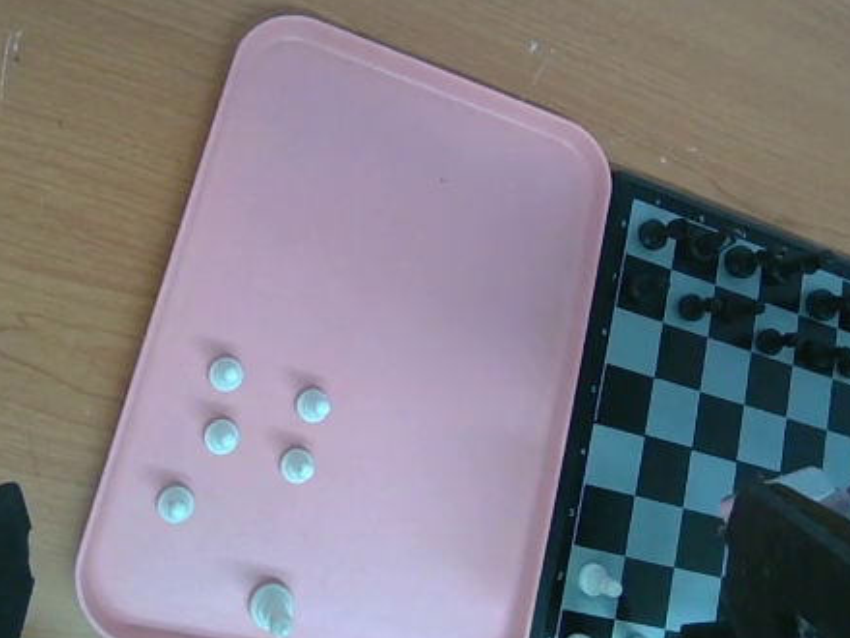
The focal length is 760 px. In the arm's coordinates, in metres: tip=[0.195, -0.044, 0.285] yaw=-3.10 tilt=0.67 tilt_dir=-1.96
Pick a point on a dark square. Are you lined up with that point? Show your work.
Dark square: pixel (682, 350)
Spot straight below the gripper: (194, 428)
Gap right in the picture ≈ 0.266 m
Gap up in the picture ≈ 0.037 m
Picture right, in the arm's axes = (cos(yaw), sin(yaw)) = (cos(-3.10), sin(-3.10)) = (-0.999, -0.042)
Picture up, in the arm's axes = (-sin(yaw), cos(yaw)) = (0.042, -0.999)
Move = gap right × picture right + gap up × picture up = 0.266 × (-0.999, -0.042) + 0.037 × (0.042, -0.999) = (-0.264, -0.048) m
Target = tip + move = (0.195, -0.044) + (-0.264, -0.048) = (-0.069, -0.092) m
Distance to move = √((-0.264)² + (-0.048)²) = 0.268 m
Lined up (within 0.02 m)? 0.268 ≥ 0.02, so no
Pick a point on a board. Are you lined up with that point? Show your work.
Board: pixel (686, 414)
Spot straight below the gripper: (194, 428)
Gap right in the picture ≈ 0.266 m
Gap up in the picture ≈ 0.002 m
Picture right, in the arm's axes = (cos(yaw), sin(yaw)) = (cos(-3.10), sin(-3.10)) = (-0.999, -0.042)
Picture up, in the arm's axes = (-sin(yaw), cos(yaw)) = (0.042, -0.999)
Move = gap right × picture right + gap up × picture up = 0.266 × (-0.999, -0.042) + 0.002 × (0.042, -0.999) = (-0.266, -0.013) m
Target = tip + move = (0.195, -0.044) + (-0.266, -0.013) = (-0.071, -0.057) m
Distance to move = √((-0.266)² + (-0.013)²) = 0.266 m
Lined up (within 0.02 m)? 0.266 ≥ 0.02, so no
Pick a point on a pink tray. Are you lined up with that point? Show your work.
Pink tray: pixel (391, 234)
Spot straight below the gripper: (194, 428)
Gap right in the picture ≈ 0.096 m
Gap up in the picture ≈ 0.096 m
Picture right, in the arm's axes = (cos(yaw), sin(yaw)) = (cos(-3.10), sin(-3.10)) = (-0.999, -0.042)
Picture up, in the arm's axes = (-sin(yaw), cos(yaw)) = (0.042, -0.999)
Move = gap right × picture right + gap up × picture up = 0.096 × (-0.999, -0.042) + 0.096 × (0.042, -0.999) = (-0.092, -0.100) m
Target = tip + move = (0.195, -0.044) + (-0.092, -0.100) = (0.103, -0.144) m
Distance to move = √((-0.092)² + (-0.100)²) = 0.136 m
Lined up (within 0.02 m)? 0.136 ≥ 0.02, so no
